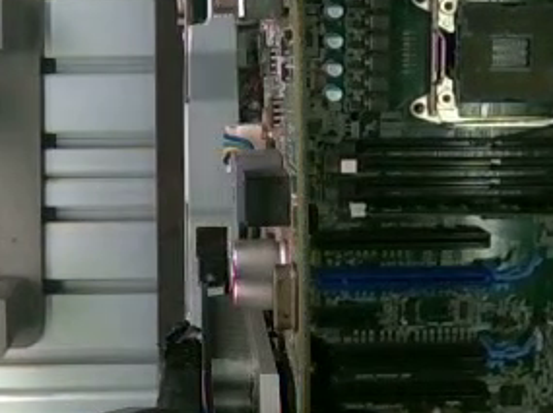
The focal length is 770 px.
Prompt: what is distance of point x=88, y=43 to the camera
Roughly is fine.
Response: 39 centimetres

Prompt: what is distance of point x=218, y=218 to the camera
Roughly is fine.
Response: 24 centimetres

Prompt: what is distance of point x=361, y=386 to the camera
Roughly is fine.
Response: 42 centimetres

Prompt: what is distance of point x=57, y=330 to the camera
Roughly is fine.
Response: 41 centimetres

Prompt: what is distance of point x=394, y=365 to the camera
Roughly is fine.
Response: 42 centimetres

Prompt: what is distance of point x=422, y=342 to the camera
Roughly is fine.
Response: 42 centimetres

